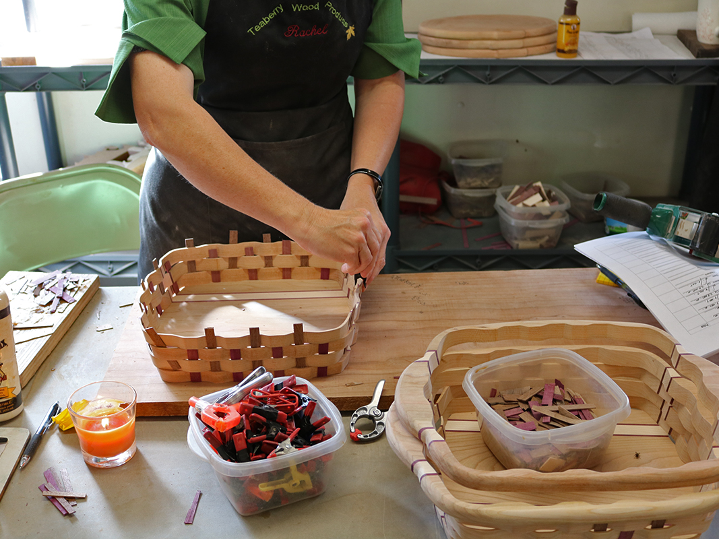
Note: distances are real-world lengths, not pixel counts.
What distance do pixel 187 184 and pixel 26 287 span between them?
0.37m

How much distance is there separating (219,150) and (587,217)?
208cm

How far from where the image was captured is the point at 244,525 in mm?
721

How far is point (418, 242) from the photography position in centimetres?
256

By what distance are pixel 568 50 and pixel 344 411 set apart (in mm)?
1688

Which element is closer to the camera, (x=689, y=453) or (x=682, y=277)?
(x=689, y=453)

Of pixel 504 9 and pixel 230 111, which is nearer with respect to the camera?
pixel 230 111

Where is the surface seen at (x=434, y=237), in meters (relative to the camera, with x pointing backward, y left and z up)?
(-2.59, -0.31, 0.13)

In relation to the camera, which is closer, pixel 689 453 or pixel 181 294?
pixel 689 453

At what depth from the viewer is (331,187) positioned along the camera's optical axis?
1399 mm

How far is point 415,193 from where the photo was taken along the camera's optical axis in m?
2.69

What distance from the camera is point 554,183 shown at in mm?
2871

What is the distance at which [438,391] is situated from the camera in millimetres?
874

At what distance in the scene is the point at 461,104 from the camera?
275 cm

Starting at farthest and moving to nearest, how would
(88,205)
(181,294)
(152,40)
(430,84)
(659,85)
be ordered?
(659,85), (430,84), (88,205), (181,294), (152,40)

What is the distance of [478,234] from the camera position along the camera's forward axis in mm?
2588

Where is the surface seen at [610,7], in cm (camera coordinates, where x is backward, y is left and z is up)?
(-255, -101, 106)

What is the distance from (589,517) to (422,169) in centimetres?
224

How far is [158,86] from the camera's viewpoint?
0.96 m

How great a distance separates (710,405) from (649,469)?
0.19 metres

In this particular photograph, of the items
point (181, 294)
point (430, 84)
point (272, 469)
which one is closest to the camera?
point (272, 469)

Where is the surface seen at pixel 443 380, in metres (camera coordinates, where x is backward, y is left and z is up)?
(-0.88, -0.12, -0.15)

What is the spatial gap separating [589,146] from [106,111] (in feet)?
7.54
